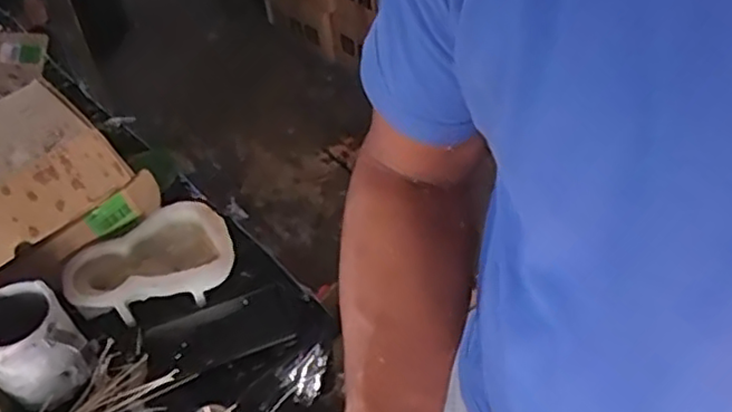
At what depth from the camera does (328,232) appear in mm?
1781

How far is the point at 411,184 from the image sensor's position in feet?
1.478

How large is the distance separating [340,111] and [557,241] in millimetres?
1909

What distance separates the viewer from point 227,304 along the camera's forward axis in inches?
29.24

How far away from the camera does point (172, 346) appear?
704 millimetres

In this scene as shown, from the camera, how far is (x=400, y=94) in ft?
1.245

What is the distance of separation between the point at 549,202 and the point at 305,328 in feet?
1.586

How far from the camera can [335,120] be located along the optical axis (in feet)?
6.974

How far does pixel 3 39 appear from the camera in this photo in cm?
100.7

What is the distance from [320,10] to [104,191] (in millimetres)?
1541

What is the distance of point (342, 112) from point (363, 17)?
29.7 centimetres

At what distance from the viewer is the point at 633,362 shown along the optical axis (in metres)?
0.270

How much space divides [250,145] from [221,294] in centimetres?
129.2

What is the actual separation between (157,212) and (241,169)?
1144mm

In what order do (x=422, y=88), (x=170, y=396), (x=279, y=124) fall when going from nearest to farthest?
(x=422, y=88) → (x=170, y=396) → (x=279, y=124)

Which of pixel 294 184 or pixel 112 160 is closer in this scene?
pixel 112 160

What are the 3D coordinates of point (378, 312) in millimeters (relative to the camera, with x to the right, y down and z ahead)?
(8, 66, 422)

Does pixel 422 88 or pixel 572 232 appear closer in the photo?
pixel 572 232

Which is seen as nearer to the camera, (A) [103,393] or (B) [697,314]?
(B) [697,314]

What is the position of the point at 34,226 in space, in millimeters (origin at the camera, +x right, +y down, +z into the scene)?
(-331, 20, 670)

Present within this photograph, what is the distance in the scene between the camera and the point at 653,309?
0.251 m

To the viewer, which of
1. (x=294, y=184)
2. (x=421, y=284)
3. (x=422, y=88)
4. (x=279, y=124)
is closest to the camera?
(x=422, y=88)

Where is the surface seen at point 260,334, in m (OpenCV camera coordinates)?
(-0.111, 0.135, 0.712)
